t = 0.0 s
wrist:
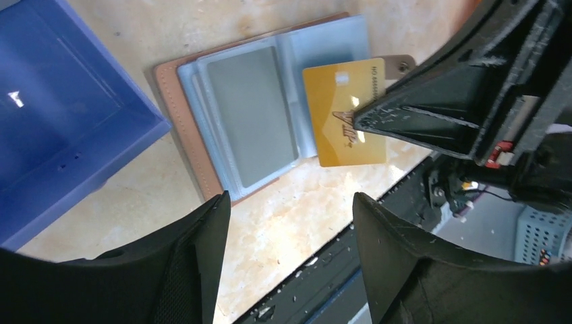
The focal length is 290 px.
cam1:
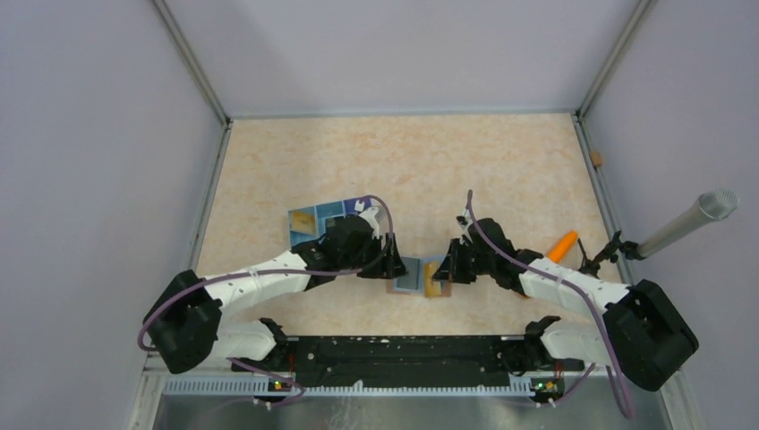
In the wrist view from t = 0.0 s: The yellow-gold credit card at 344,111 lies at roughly 21 cm from the camera.
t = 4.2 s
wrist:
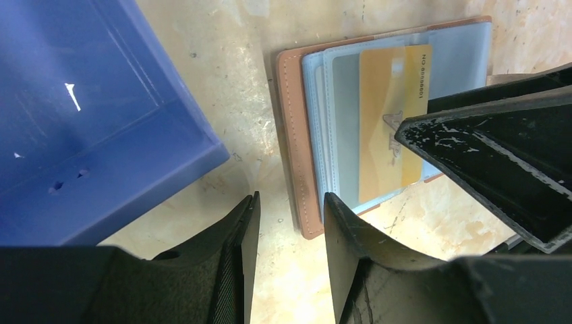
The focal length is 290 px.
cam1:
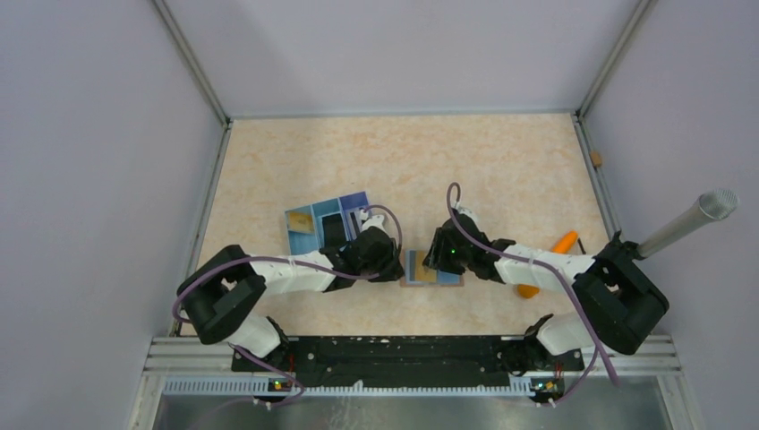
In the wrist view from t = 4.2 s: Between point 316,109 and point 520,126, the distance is 9 cm.
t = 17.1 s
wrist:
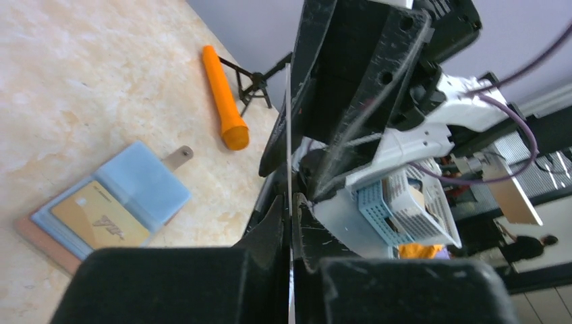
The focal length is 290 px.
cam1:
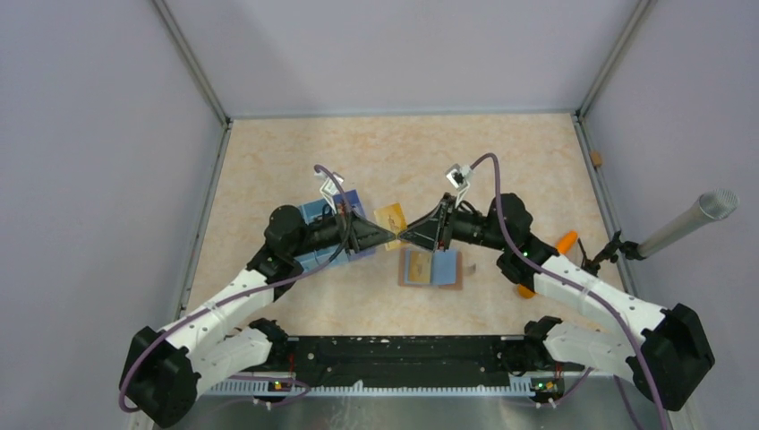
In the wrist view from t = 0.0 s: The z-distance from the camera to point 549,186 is 31 cm.
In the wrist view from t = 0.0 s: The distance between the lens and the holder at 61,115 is 15 cm.
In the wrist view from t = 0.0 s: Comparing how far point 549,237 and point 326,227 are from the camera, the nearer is point 326,227.
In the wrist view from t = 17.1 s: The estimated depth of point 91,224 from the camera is 29 cm.
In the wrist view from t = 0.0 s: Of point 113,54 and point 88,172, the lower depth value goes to point 88,172.
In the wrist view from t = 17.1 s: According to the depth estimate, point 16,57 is 32 cm from the camera.
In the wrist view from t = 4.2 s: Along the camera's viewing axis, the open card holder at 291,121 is 15 cm out.
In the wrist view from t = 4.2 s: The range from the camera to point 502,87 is 15 cm.
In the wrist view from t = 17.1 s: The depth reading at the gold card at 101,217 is 30 cm.
